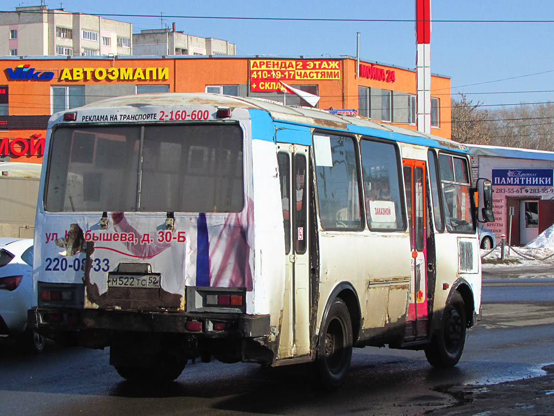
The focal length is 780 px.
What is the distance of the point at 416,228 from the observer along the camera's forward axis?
30.8 feet

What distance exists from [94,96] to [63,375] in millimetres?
32544

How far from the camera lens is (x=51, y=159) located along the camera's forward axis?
744 centimetres

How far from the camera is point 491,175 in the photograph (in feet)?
127

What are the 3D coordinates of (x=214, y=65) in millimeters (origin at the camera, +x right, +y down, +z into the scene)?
(-3123, -7110, 39019)

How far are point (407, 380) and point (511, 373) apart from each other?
1264 millimetres

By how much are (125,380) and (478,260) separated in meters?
5.31

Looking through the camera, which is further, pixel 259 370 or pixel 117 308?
pixel 259 370

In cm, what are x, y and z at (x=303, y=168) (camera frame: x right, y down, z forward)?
(25, -37, 735)

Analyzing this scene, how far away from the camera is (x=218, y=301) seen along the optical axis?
6.54m

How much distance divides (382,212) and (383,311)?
3.59 feet

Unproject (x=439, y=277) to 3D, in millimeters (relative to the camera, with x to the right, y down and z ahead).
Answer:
(2018, 858, 9743)

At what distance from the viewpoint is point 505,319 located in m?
14.1

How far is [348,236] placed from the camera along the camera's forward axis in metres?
7.93

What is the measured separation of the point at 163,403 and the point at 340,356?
184 cm

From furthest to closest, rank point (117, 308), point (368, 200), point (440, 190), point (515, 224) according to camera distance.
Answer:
point (515, 224) > point (440, 190) > point (368, 200) > point (117, 308)

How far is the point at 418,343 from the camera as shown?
30.6 ft

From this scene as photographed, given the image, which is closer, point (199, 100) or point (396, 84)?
point (199, 100)

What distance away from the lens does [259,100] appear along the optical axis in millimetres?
7464

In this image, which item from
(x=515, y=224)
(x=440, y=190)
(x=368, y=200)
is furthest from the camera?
(x=515, y=224)

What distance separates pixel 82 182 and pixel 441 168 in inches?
198

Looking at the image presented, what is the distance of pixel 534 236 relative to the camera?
38.6 meters
